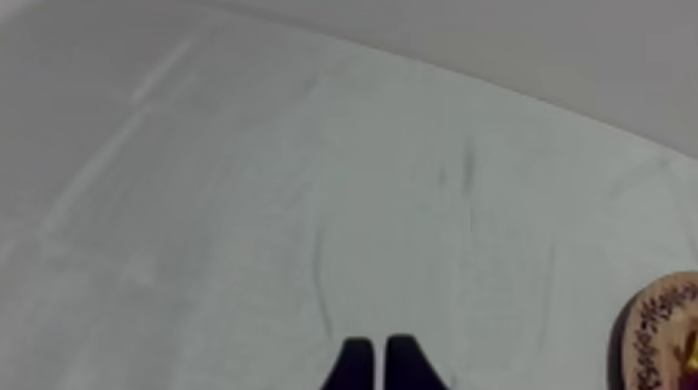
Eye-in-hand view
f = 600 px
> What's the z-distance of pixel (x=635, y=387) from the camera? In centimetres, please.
Pixel (x=635, y=387) sits about 34.6 cm away.
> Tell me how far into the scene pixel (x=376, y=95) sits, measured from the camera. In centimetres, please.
Looks like 58.3 cm.
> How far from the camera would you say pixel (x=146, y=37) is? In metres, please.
Pixel (x=146, y=37) sits about 0.582 m away.
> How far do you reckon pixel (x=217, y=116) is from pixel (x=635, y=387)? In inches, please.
The distance is about 15.2 in.
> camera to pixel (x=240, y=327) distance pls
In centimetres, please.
It's about 33.9 cm away.
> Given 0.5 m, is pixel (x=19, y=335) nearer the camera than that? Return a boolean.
true
